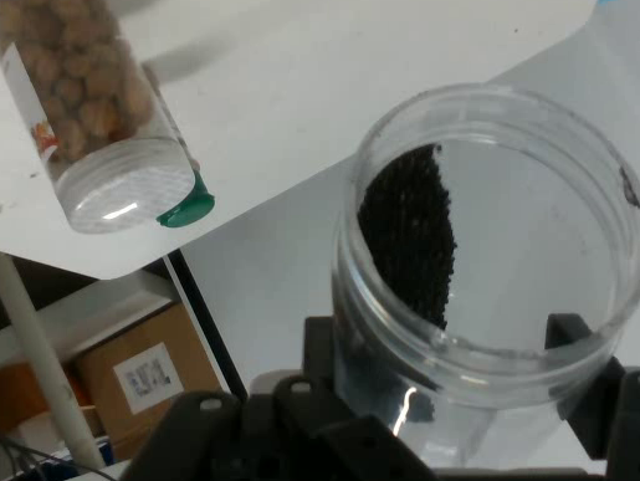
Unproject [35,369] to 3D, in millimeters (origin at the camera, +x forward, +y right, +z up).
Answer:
(1179, -442, -202)

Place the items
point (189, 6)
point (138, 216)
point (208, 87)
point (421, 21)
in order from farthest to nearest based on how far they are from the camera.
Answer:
point (421, 21) → point (208, 87) → point (189, 6) → point (138, 216)

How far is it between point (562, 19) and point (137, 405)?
99.4 centimetres

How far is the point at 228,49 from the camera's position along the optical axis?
52.2 centimetres

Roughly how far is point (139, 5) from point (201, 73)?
10.1 centimetres

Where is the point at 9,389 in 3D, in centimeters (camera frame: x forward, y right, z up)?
(126.0, -51.5, -24.8)

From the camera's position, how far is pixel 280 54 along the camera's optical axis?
56.2cm

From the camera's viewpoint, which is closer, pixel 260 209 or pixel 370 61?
pixel 370 61

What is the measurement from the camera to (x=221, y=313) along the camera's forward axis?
3.675ft

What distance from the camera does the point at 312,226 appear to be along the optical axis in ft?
3.57

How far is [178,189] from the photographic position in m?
0.39

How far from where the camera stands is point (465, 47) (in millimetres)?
717

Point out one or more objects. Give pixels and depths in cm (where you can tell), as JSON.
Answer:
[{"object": "nut jar", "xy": [87, 111], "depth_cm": 35.9}, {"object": "grains", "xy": [411, 235]}]

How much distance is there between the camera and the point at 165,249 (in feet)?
2.73

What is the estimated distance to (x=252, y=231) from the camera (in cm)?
111.6

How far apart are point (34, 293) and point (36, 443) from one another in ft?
1.05

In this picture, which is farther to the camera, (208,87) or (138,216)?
(208,87)

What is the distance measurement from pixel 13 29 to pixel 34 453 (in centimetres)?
88.8
